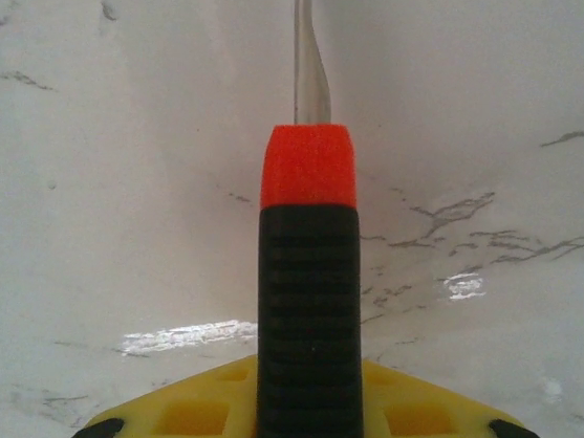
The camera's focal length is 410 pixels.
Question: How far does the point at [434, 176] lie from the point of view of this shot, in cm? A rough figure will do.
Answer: Looks like 9 cm.

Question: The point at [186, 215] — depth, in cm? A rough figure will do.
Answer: Close to 10 cm.

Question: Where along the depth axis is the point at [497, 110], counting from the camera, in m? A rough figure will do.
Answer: About 0.08 m.

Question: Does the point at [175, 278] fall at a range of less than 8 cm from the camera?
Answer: No.

